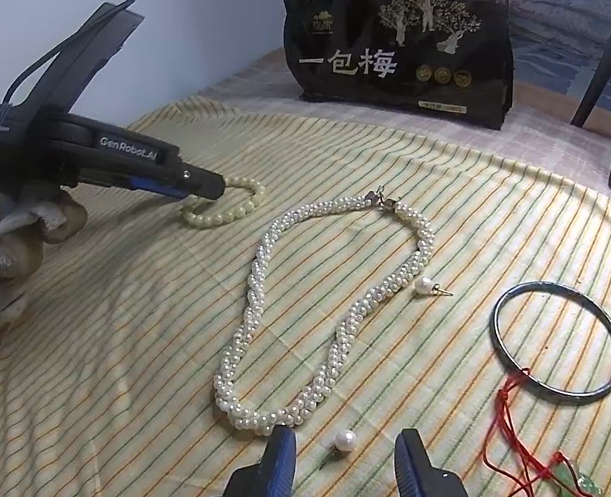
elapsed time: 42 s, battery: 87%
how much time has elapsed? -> 42 seconds have elapsed.
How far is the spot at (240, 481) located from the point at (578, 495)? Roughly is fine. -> about 119 mm
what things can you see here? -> there's a twisted pearl necklace, a pearl bracelet, pearl earrings, a dark bangle, a red cord, a black package and gripper parts on or around a striped cloth.
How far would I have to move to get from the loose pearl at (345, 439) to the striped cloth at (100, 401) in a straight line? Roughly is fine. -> about 129 mm
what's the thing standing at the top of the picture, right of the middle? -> it's a black package with chinese writing and a tree design on it.
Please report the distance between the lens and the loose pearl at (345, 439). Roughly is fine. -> about 130 mm
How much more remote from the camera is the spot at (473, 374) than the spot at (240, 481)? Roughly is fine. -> about 59 mm
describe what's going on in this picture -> pieces of jewelry are laid out on a striped cloth, with gripper fingers at the bottom edge and another gripper device reaching in from the left.
